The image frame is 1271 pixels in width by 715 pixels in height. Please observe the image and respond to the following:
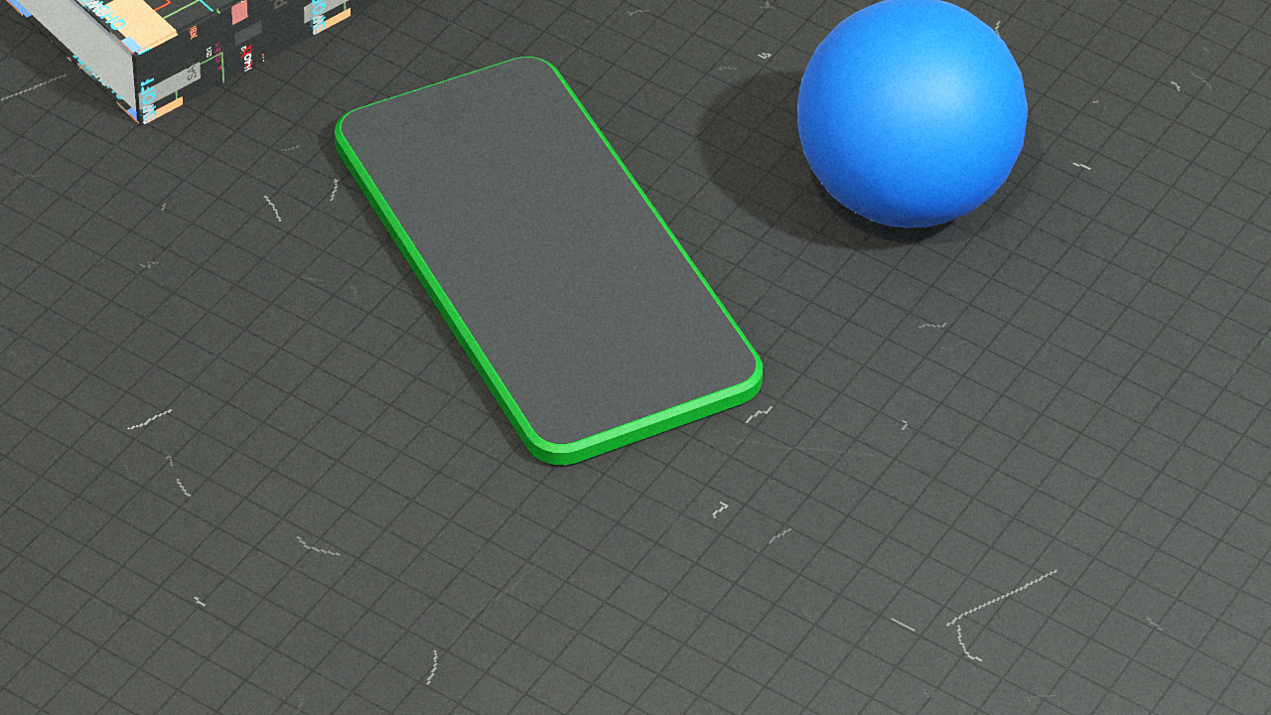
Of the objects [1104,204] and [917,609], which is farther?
[1104,204]

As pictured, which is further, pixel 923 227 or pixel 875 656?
pixel 923 227

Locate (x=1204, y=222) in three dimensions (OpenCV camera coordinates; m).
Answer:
(0.168, -0.040, 1.227)

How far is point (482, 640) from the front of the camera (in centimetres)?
111.1

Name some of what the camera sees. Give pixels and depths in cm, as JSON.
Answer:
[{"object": "ball", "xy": [912, 112], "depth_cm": 117.3}]

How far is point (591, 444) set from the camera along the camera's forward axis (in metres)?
1.151

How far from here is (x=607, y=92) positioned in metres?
1.257

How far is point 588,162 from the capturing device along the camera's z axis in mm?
1224

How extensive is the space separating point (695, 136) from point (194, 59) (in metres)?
0.151

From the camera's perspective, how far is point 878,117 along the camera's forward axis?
117.6 centimetres

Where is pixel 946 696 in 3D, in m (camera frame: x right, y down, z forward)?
(0.083, 0.090, 1.103)

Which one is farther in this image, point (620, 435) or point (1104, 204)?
point (1104, 204)

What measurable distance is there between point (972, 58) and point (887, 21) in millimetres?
27

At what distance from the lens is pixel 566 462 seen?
1.152 meters

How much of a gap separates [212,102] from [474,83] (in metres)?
0.079

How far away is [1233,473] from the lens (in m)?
1.160

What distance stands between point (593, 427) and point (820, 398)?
0.068m

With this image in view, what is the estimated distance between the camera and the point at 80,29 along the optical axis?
1.247 m
